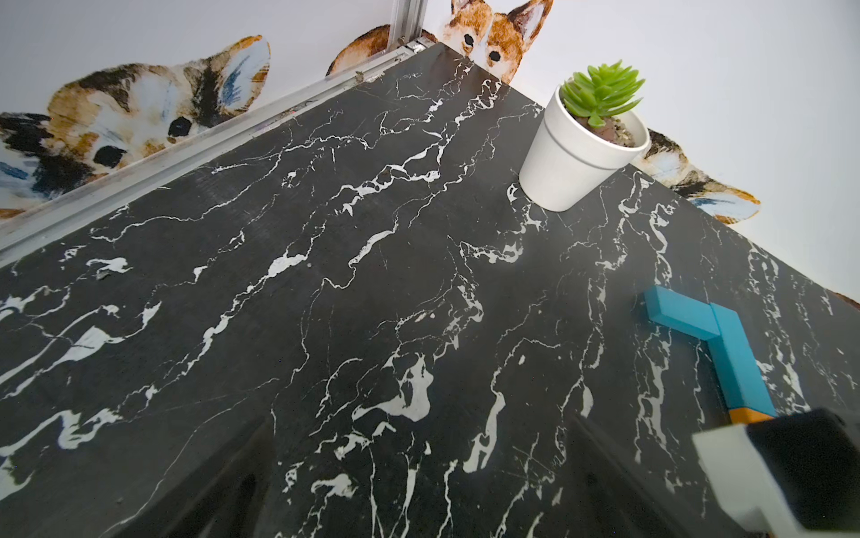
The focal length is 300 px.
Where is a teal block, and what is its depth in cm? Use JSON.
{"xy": [685, 314], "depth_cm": 27.1}
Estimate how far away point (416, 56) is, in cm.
42.5
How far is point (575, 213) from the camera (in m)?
0.329
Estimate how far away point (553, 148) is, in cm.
27.2
